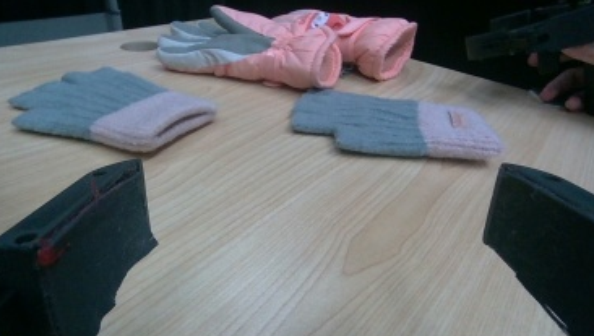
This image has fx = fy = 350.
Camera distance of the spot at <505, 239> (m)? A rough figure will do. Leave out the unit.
0.09
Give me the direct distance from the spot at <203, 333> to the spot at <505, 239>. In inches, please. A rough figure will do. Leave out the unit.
4
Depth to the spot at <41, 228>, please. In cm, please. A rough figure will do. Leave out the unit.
6
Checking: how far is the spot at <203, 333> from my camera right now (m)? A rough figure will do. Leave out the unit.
0.14
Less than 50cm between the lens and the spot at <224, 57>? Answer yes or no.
yes
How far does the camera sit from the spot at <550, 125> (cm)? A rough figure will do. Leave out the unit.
33
